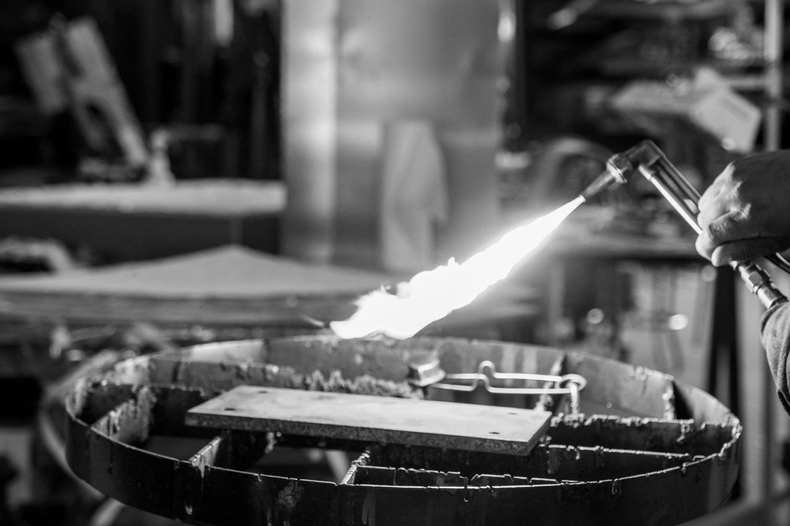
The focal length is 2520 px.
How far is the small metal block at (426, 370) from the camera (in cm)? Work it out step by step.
Opposite edges: (407, 372), (445, 372)
Actual size: about 3.7 cm
Size in the image = 445 - 407 = 38 px
Distance = focal length * actual size / size in the image = 2520 * 3.7 / 38 = 245.4 cm
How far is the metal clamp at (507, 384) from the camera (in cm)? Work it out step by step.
Opposite edges: (408, 369), (579, 395)
Actual size: about 17.0 cm
Size in the image = sqrt((579 - 408)^2 + (395 - 369)^2) = 173 px
Distance = focal length * actual size / size in the image = 2520 * 17.0 / 173 = 247.6 cm
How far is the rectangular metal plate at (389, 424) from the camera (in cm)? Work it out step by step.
Opposite edges: (194, 406), (541, 436)
Actual size: about 31.2 cm
Size in the image = sqrt((541 - 194)^2 + (436 - 406)^2) = 348 px
Distance = focal length * actual size / size in the image = 2520 * 31.2 / 348 = 225.9 cm
